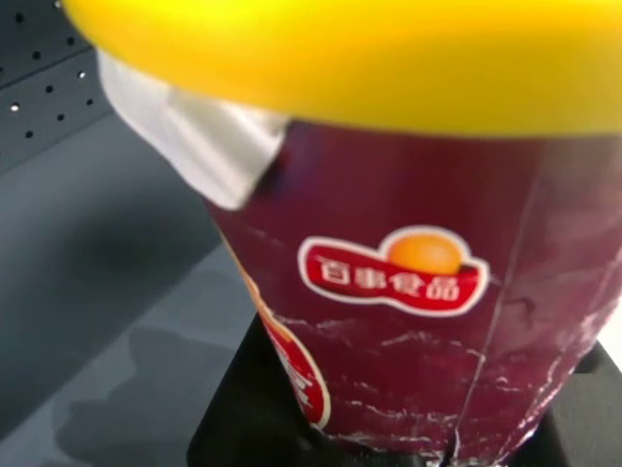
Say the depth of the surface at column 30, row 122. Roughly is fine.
0.32 meters
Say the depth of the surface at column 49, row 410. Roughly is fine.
0.23 meters
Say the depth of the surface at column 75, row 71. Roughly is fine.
0.33 meters
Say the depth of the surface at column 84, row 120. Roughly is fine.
0.35 meters
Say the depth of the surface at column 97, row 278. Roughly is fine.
0.28 meters
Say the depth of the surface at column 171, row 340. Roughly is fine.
0.27 meters
